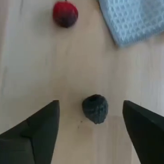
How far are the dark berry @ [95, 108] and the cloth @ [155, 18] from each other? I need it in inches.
4.9 inches.
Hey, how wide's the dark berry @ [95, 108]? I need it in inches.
0.9 inches.
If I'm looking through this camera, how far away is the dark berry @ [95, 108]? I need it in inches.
5.3 inches.
